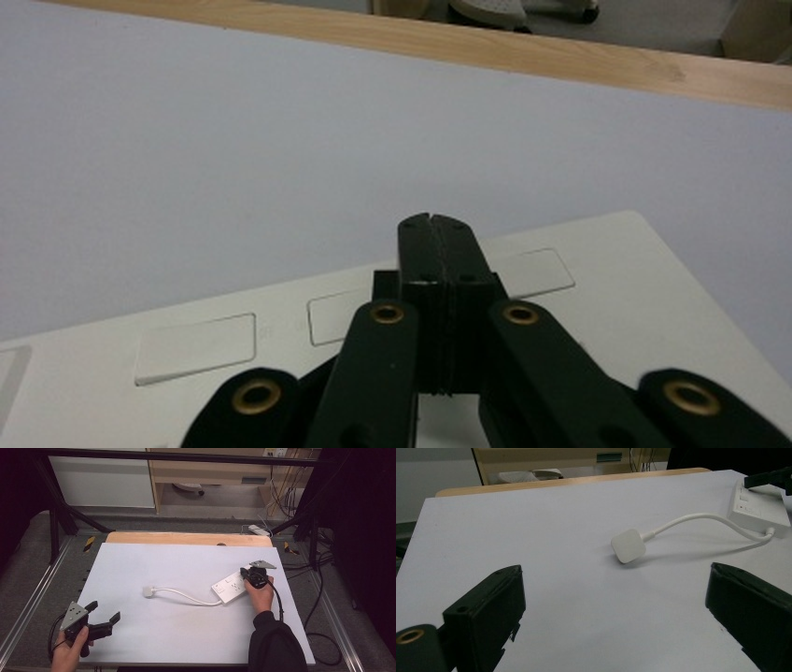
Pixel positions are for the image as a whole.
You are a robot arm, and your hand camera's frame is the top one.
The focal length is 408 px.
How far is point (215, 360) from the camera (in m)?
0.101
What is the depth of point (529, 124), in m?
0.201
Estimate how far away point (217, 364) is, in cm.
10.0
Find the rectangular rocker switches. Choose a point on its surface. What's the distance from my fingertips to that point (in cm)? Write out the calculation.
Where the fingertips would meet: at (427, 247), depth ≈ 11.2 cm
Rectangular rocker switches: at (196, 346), depth ≈ 10.4 cm
Ahead = object depth − fingertip depth = 10.4 − 11.2 = -0.8 cm
Right of the fingertips ≈ -6.0 cm
Down from the fingertips ≈ 2.5 cm
Total distance = √(ahead² + right² + down²) = √((-0.8)² + (-6.0)² + 2.5²) = 6.5 cm
